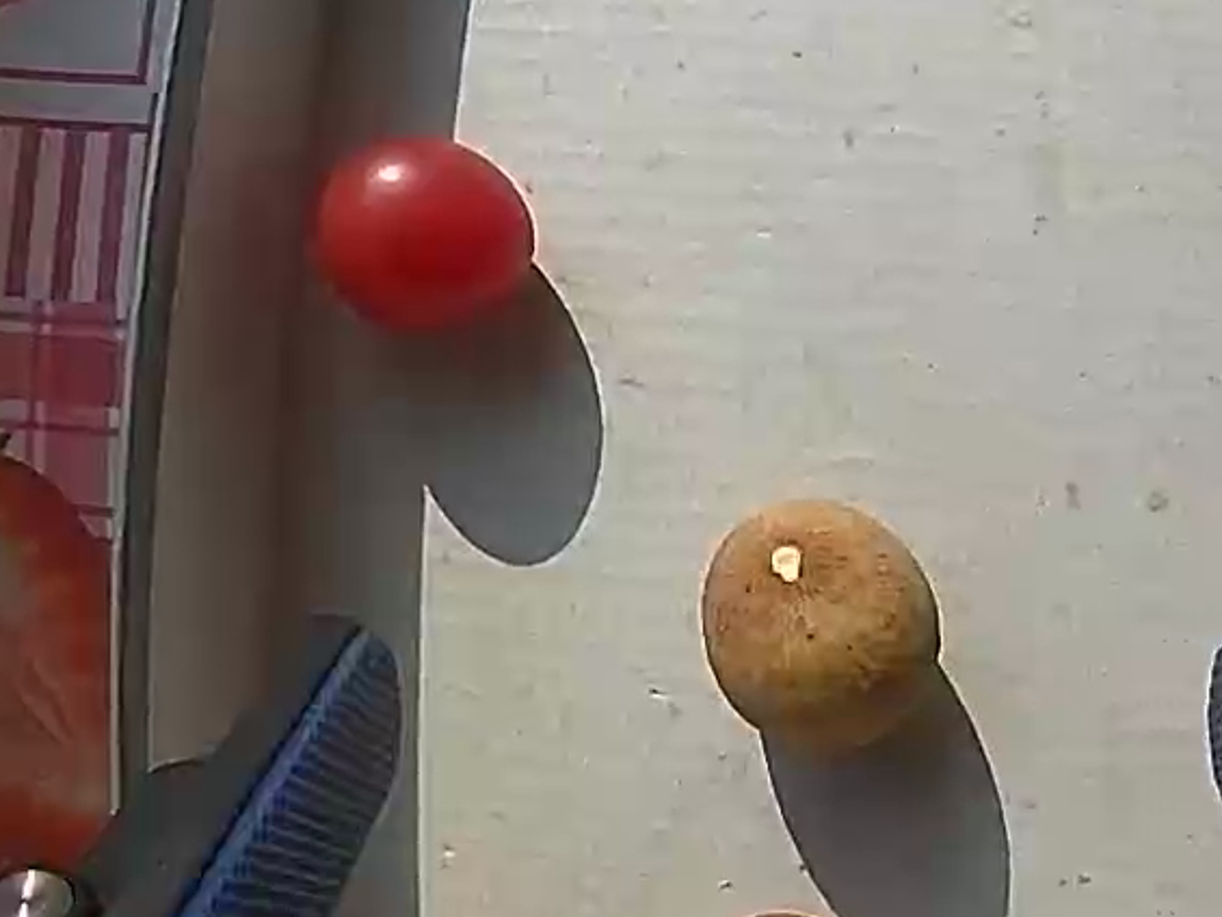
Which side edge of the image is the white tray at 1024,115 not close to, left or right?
left
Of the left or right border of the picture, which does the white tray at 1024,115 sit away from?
left
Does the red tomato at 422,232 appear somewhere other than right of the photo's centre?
yes
